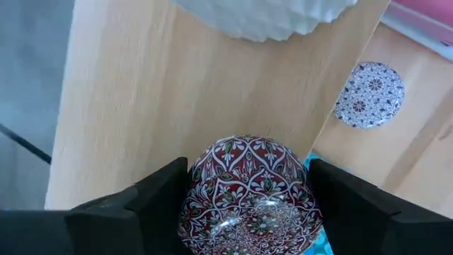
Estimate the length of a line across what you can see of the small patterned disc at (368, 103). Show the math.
Real size ≈ 6.4 cm
Edges: (356, 127), (388, 66)
Size in the image = √((388 − 356)² + (127 − 66)²) = 69 px
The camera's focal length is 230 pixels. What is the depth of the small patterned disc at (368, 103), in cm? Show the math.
Distance from the camera = focal length × real size / size in the image = 230 × 6.4 / 69 = 21.3 cm
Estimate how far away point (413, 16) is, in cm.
22.0
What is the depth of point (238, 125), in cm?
15.5
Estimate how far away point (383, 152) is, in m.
0.250
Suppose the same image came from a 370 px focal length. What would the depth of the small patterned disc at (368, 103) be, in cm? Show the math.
Distance from the camera = focal length × real size / size in the image = 370 × 6.4 / 69 = 34.3 cm
